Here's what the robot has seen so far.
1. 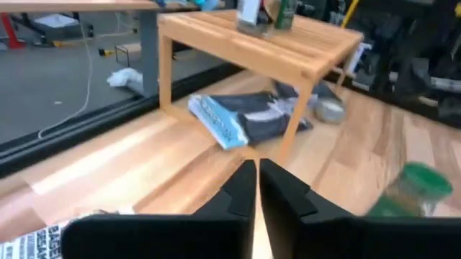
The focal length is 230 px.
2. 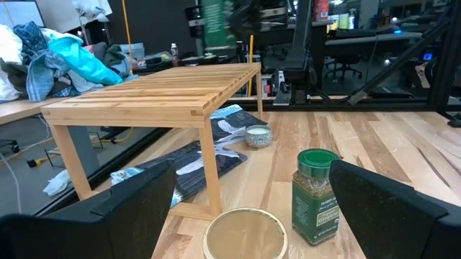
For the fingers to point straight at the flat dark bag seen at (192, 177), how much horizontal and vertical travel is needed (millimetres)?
83 mm left, then 161 mm down
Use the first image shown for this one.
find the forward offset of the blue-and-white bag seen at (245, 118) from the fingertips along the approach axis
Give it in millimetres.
335 mm
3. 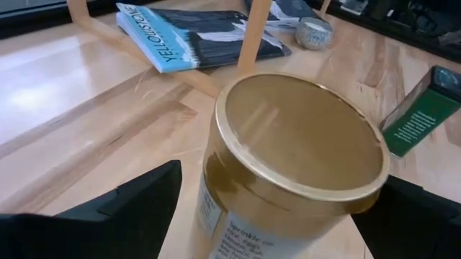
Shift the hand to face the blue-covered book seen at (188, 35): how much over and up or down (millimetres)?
70 mm left, then 71 mm up
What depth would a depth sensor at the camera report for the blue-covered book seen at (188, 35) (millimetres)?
316 mm
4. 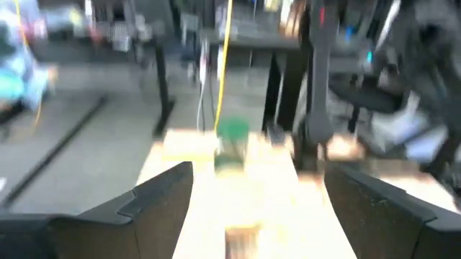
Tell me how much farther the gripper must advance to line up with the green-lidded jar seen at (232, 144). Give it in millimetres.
183 mm
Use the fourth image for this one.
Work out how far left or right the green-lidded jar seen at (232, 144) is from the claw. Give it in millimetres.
11 mm left
